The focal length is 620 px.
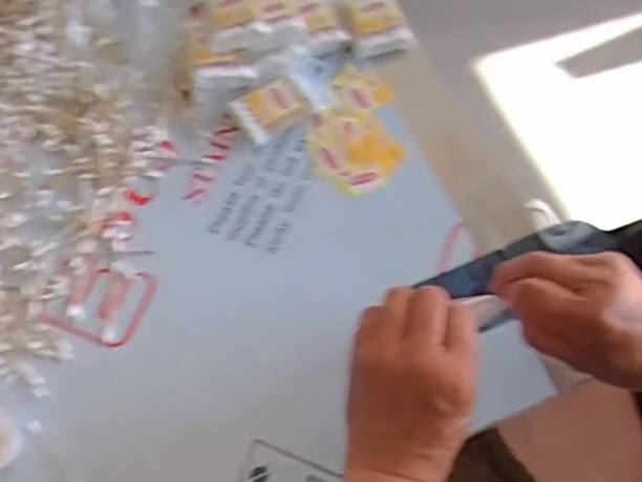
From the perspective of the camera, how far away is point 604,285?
355 millimetres

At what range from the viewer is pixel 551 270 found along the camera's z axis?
0.38 m

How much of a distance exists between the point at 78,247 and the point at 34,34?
0.23 metres

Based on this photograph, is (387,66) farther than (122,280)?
Yes

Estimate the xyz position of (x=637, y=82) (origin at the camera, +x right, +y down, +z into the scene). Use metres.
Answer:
(0.596, -0.300, 1.161)

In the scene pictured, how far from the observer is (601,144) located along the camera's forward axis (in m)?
1.40

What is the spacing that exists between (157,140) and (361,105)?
200 mm

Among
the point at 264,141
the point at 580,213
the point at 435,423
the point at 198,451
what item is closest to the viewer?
the point at 435,423

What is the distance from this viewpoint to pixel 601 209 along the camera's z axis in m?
1.65

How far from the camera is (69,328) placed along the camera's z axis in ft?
1.73

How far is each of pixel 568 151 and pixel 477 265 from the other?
1.09 m

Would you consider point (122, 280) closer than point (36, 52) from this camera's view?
Yes

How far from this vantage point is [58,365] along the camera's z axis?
1.692 ft

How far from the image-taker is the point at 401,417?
34.6cm

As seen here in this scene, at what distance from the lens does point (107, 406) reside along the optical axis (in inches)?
19.98

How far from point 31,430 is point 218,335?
0.16 m

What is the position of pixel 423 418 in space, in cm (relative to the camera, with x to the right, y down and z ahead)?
(5.7, 9.9, 34.2)

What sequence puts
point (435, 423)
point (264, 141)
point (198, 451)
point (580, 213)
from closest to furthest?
1. point (435, 423)
2. point (198, 451)
3. point (264, 141)
4. point (580, 213)

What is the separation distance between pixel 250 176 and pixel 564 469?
23.99 inches

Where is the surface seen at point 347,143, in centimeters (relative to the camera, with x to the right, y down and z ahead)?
(2.5, -9.2, 57.7)

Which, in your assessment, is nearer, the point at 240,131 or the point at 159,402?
the point at 159,402

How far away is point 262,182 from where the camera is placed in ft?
1.88

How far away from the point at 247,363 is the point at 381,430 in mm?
202
